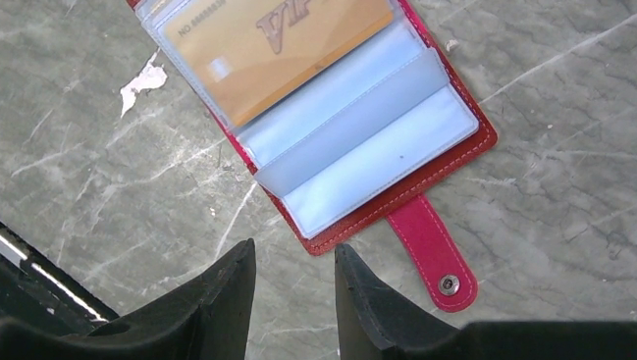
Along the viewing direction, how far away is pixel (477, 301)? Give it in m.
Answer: About 0.21 metres
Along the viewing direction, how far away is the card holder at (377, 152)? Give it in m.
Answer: About 0.20 metres
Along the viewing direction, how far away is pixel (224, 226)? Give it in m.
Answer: About 0.22 metres
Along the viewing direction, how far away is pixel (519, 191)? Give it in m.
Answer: About 0.20 metres
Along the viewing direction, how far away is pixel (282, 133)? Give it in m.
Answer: About 0.20 metres
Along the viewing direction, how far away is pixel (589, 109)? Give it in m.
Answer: About 0.19 metres
